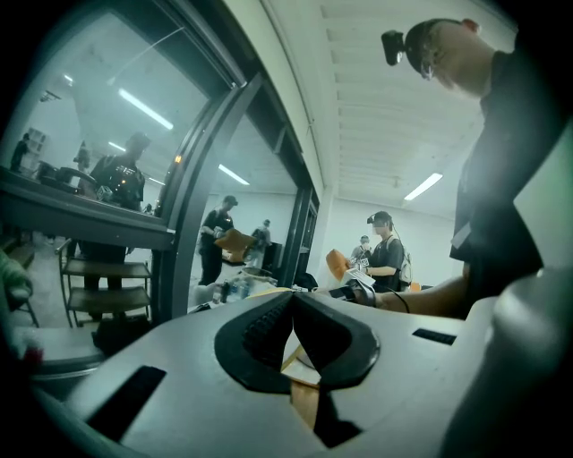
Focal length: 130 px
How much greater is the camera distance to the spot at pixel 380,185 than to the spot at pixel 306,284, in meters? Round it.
0.6 metres
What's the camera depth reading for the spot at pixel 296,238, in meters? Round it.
2.1 metres
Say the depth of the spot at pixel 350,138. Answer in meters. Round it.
1.9 metres
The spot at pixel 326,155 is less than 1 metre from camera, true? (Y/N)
N
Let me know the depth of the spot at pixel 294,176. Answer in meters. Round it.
2.0 metres
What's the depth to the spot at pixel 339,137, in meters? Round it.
1.9 metres
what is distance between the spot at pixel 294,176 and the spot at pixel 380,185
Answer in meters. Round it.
2.3 metres
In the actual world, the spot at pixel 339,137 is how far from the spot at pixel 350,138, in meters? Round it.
0.2 metres
